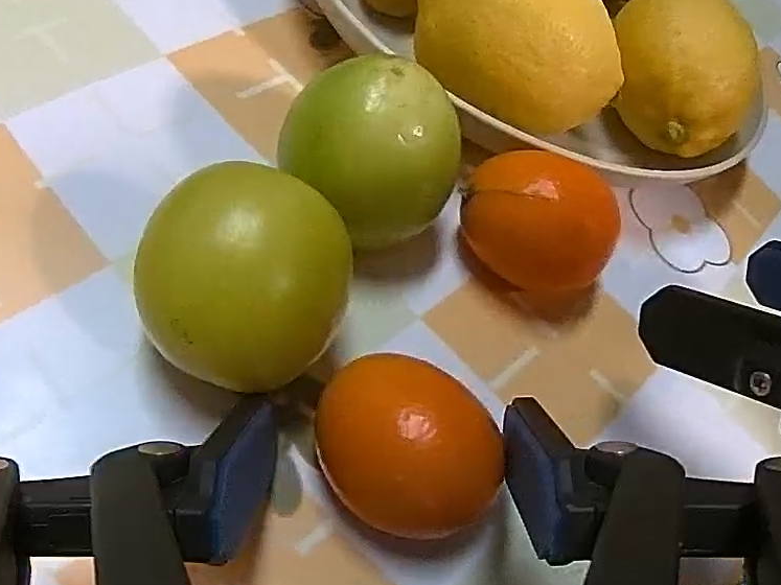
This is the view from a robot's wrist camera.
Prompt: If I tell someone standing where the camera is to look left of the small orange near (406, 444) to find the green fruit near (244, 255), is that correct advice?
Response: yes

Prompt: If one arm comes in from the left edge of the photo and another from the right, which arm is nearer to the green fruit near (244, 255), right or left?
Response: left

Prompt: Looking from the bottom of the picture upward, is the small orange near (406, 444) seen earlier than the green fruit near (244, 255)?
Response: yes

